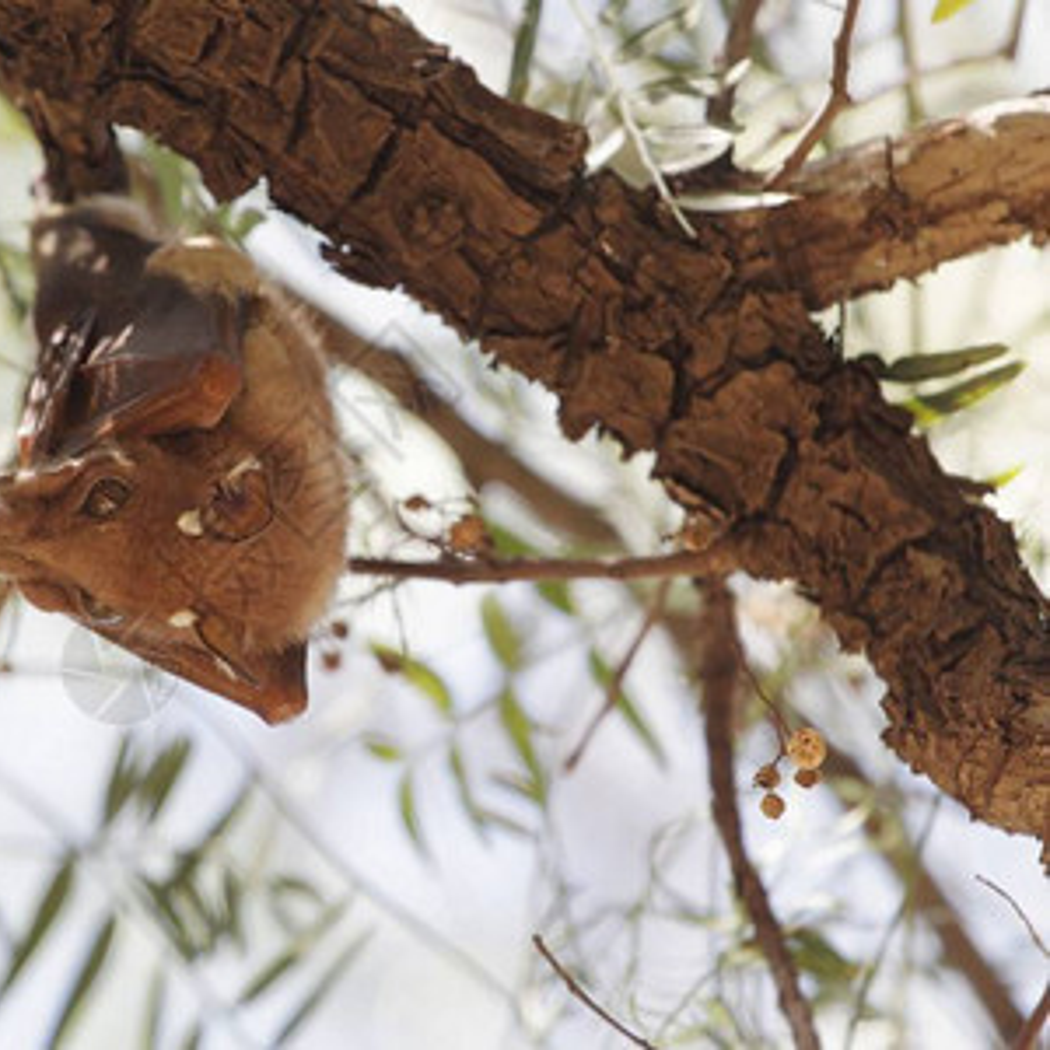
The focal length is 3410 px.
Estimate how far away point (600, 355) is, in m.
0.656
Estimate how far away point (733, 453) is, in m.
0.659
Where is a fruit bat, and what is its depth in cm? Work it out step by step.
Position in the image: (169, 460)
Edges: (103, 201), (264, 719)
Size in pixels = sqrt((264 - 103)**2 + (719 - 201)**2) = 542 px
True size ~ 10.0 cm
Depth = focal length * true size / size in pixels = 3410 * 10.0 / 542 = 62.9 cm
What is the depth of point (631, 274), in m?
0.652
